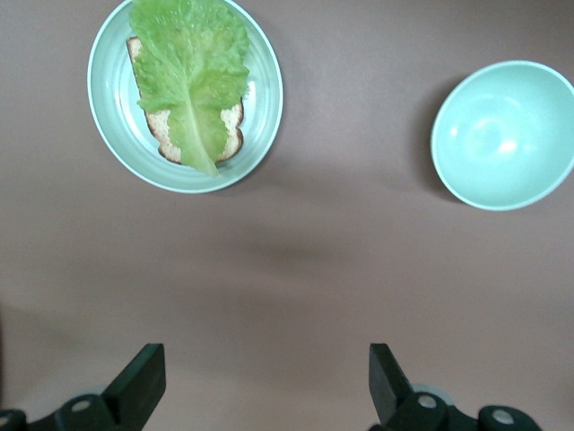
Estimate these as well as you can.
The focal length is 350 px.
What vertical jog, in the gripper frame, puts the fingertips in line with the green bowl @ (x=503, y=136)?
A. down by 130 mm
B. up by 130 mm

B. up by 130 mm

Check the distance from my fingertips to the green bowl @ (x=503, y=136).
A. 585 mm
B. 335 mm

B. 335 mm

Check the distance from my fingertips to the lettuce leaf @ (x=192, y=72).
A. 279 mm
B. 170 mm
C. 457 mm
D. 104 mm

A. 279 mm

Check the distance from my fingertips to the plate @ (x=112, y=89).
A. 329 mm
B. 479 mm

A. 329 mm

